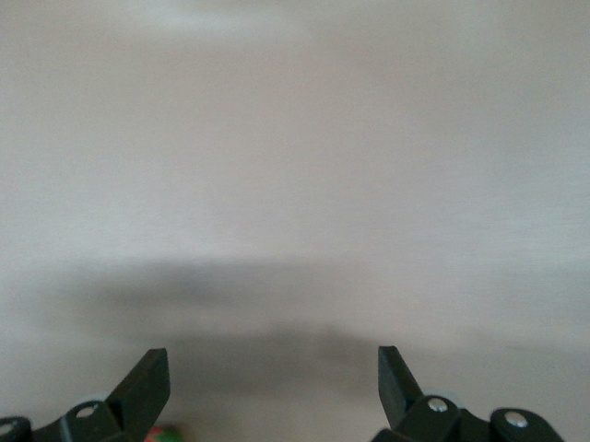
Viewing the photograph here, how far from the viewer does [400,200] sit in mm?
239

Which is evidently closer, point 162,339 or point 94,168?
point 162,339

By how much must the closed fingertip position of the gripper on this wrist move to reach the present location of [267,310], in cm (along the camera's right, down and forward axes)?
(-1.0, 0.2, 8.6)

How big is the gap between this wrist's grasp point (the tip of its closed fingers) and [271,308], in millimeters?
86

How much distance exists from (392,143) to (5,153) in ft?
1.087

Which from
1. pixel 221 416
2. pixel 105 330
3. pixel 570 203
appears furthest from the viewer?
pixel 105 330

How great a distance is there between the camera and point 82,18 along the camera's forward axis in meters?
0.312

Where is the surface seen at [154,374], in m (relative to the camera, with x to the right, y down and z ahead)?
(-0.054, 0.058, 0.134)

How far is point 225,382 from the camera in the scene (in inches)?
9.88

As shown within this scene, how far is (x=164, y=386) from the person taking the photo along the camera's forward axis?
145 millimetres

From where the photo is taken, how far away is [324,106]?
258mm

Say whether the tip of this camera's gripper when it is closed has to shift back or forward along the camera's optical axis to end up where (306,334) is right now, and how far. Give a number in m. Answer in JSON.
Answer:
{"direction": "forward", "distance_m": 0.079}

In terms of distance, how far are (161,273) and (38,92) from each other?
20.4 cm

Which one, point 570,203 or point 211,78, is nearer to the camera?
point 570,203

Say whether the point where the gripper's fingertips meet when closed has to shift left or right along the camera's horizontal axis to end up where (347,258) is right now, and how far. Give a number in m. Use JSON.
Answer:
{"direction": "right", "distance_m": 0.045}

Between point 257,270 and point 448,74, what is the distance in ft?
0.620

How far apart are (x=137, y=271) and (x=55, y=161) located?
125mm

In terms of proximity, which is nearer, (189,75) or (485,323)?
(485,323)

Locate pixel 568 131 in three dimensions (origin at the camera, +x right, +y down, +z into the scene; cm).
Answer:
(17.0, -5.7, 22.2)

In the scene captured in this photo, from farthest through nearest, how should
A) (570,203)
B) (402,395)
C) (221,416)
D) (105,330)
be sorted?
1. (105,330)
2. (221,416)
3. (570,203)
4. (402,395)

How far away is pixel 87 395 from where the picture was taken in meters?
0.274

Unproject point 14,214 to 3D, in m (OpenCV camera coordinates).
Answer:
(-0.245, -0.007, 0.305)

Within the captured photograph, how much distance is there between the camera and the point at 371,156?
0.809ft

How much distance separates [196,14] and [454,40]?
0.200 meters

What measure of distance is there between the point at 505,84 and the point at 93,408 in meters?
0.277

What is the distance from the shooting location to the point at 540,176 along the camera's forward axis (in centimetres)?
22.2

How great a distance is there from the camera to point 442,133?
0.781ft
